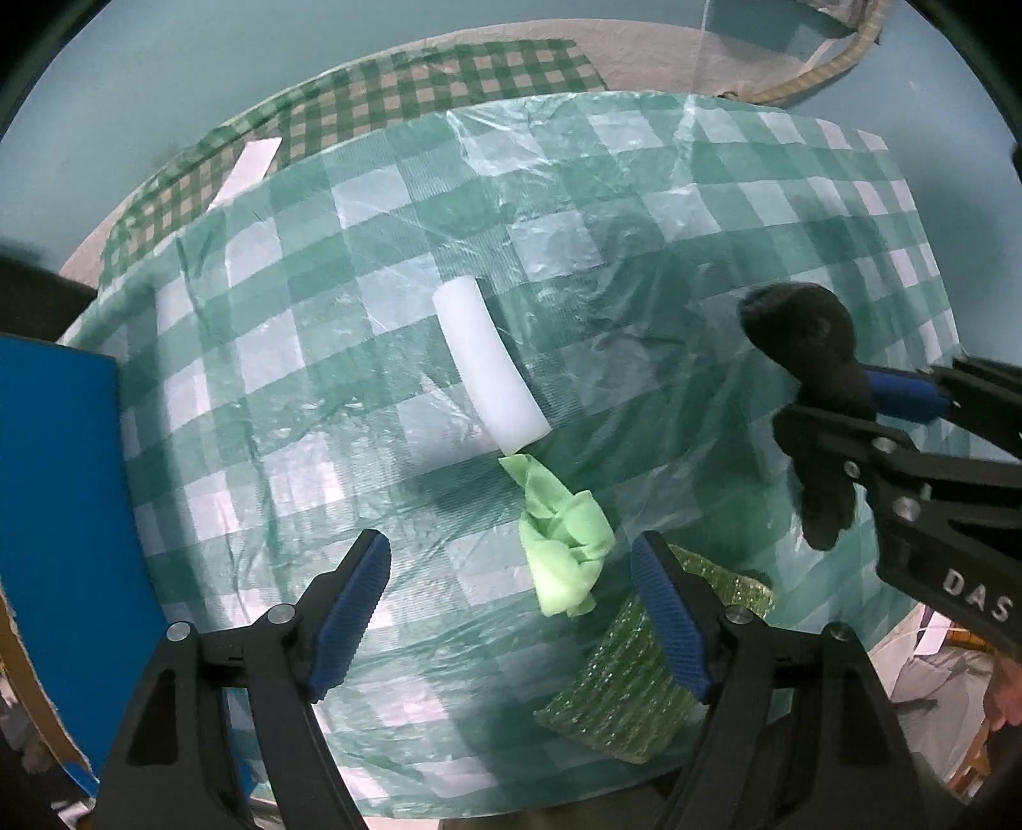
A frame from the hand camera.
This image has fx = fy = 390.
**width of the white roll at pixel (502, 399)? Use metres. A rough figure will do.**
Around 0.02 metres

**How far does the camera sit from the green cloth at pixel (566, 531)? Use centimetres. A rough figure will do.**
Around 13 centimetres

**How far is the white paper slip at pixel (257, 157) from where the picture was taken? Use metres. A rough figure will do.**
Around 0.48 metres

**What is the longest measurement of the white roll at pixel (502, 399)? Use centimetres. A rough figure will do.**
Around 7 centimetres

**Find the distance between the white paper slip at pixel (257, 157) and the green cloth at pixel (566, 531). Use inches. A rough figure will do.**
Around 32 inches

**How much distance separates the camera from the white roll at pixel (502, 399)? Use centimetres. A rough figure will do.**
Around 14 centimetres

